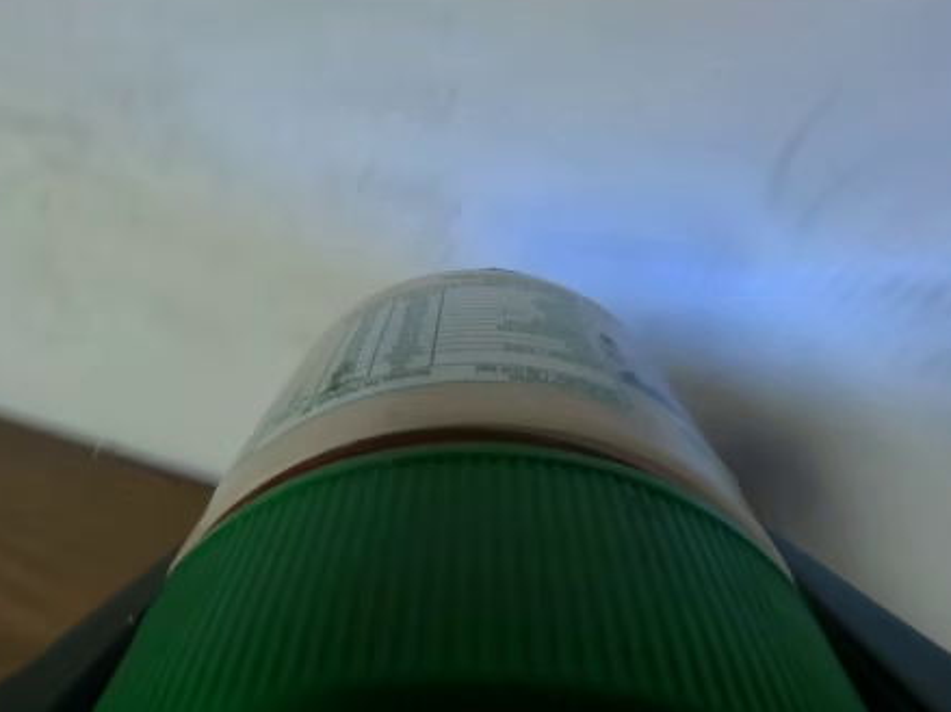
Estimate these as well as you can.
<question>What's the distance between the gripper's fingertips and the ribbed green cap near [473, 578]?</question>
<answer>4.2 centimetres</answer>
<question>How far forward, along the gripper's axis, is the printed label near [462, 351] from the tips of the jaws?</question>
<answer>0.6 centimetres</answer>
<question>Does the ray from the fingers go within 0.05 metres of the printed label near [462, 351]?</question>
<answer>Yes</answer>
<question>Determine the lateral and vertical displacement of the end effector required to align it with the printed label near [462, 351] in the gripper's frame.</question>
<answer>Right: 0.1 centimetres, then up: 3.3 centimetres</answer>
